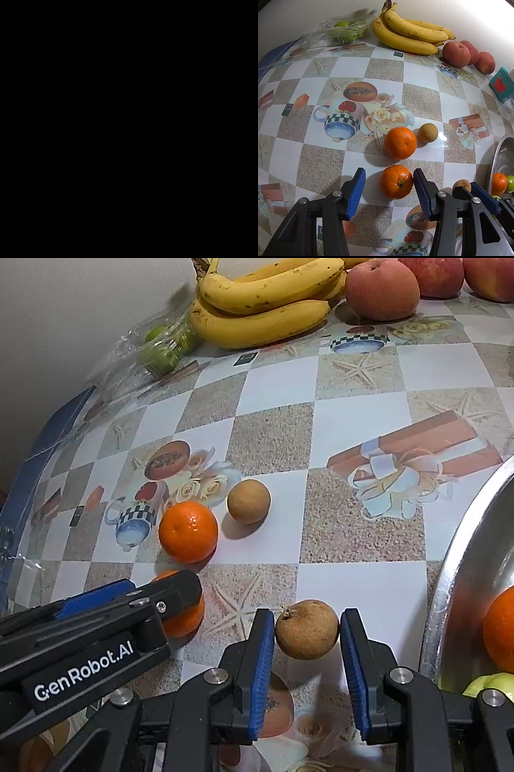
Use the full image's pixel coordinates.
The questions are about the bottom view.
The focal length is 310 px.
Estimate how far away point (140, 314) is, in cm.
35.3
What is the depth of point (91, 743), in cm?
4.5
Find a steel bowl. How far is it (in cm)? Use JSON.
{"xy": [457, 545], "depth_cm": 11.1}
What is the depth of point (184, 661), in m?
0.162
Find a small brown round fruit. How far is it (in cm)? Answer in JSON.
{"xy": [306, 636], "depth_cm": 11.4}
